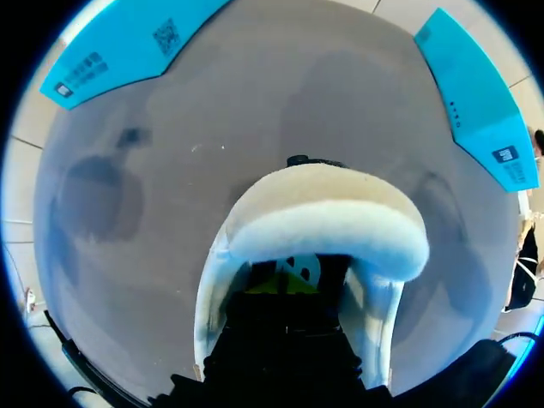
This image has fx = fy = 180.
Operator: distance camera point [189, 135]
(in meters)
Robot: 0.145m.
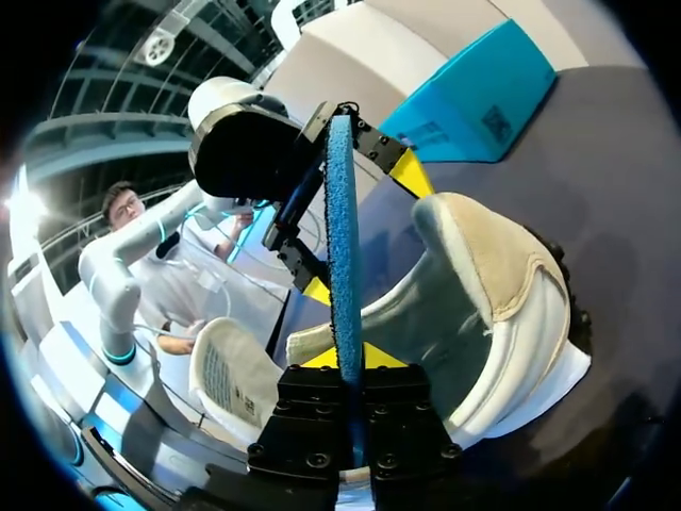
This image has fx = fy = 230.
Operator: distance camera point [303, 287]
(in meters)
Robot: 0.165m.
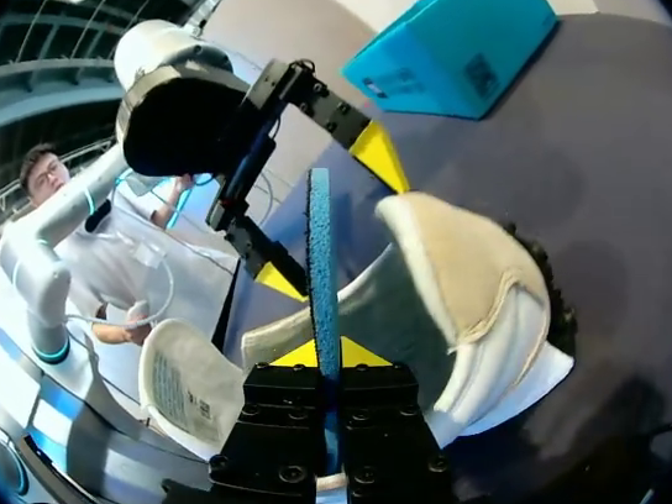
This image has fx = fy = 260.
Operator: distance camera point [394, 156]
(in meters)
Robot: 0.120m.
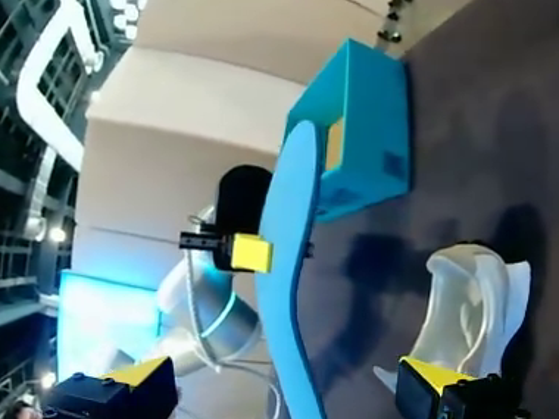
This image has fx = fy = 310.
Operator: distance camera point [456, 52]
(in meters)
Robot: 0.432m.
